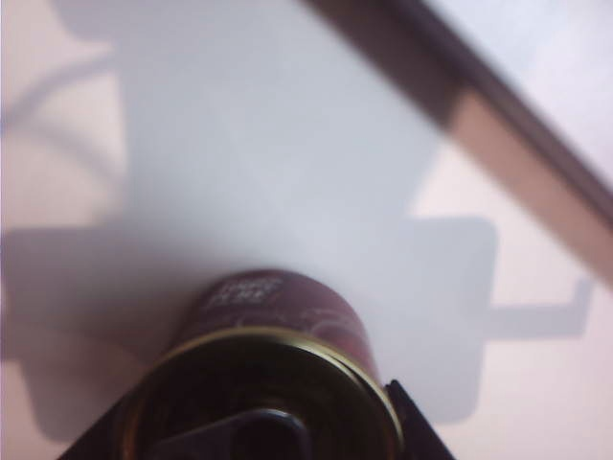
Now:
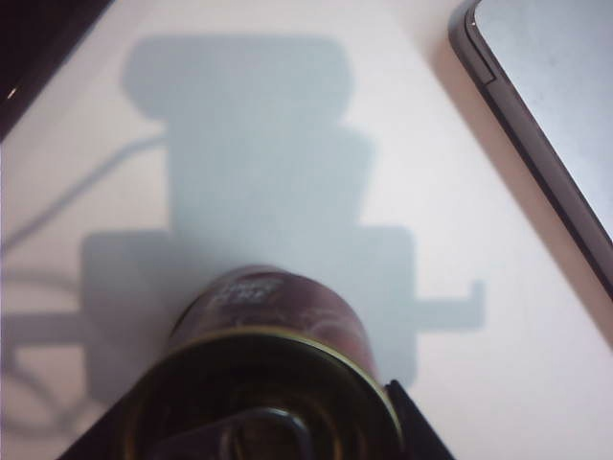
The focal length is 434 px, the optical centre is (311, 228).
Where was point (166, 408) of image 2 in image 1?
on the gripper
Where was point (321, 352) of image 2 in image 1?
moved
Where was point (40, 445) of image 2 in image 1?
out of view
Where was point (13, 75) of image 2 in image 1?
out of view
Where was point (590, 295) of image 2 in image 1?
out of view
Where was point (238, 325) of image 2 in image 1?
on the gripper
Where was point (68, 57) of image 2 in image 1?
out of view
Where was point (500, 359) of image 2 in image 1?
out of view
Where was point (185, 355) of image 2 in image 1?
on the gripper
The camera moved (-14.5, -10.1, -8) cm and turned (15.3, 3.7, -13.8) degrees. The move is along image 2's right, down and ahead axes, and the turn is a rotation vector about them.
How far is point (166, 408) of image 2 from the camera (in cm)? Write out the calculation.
Match in image 1: it moves with the camera, so can't triangulate
Depth by eye ≈ 8.0 cm
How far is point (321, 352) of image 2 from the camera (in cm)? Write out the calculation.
Match in image 1: it moved, so can't triangulate
Depth by eye ≈ 7.6 cm
